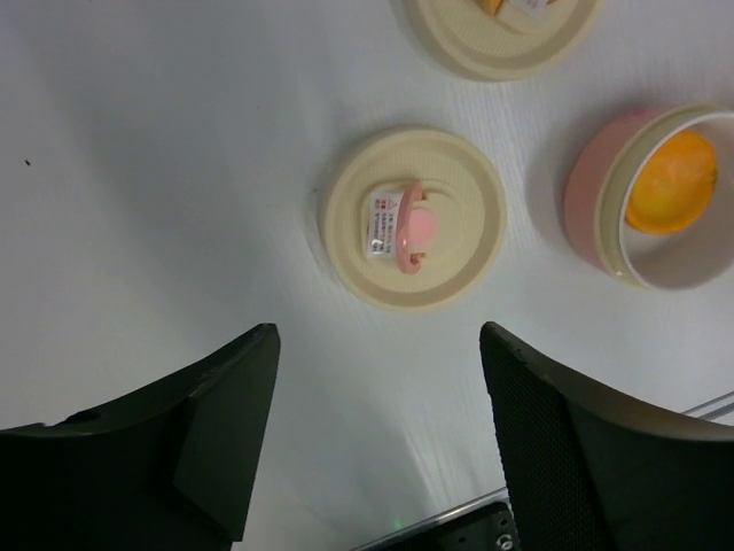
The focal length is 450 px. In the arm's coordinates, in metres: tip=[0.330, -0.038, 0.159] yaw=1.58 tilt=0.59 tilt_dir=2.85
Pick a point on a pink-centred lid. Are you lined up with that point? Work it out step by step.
Pink-centred lid: pixel (459, 247)
Going straight down, the gripper lands at: (337, 245)
Error right in the picture ≈ 0.080 m
Error up in the picture ≈ -0.008 m
Picture right, in the arm's axes = (cos(yaw), sin(yaw)) = (cos(1.58), sin(1.58)) = (-0.009, 1.000)
Picture up, in the arm's axes = (-sin(yaw), cos(yaw)) = (-1.000, -0.009)
Move = error right × picture right + error up × picture up = 0.080 × (-0.009, 1.000) + (-0.008) × (-1.000, -0.009) = (0.007, 0.080) m
Target = tip + move = (0.330, -0.038) + (0.007, 0.080) = (0.337, 0.042) m
Distance to move = √(0.007² + 0.080²) = 0.080 m
Lined up (within 0.02 m)? 0.080 ≥ 0.02, so no
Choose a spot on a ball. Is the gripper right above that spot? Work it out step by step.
Ball: pixel (674, 184)
Going straight down, the gripper lands at: (337, 245)
Error right in the picture ≈ 0.204 m
Error up in the picture ≈ 0.032 m
Picture right, in the arm's axes = (cos(yaw), sin(yaw)) = (cos(1.58), sin(1.58)) = (-0.009, 1.000)
Picture up, in the arm's axes = (-sin(yaw), cos(yaw)) = (-1.000, -0.009)
Move = error right × picture right + error up × picture up = 0.204 × (-0.009, 1.000) + 0.032 × (-1.000, -0.009) = (-0.034, 0.204) m
Target = tip + move = (0.330, -0.038) + (-0.034, 0.204) = (0.296, 0.166) m
Distance to move = √((-0.034)² + 0.204²) = 0.207 m
Lined up (within 0.02 m)? 0.207 ≥ 0.02, so no
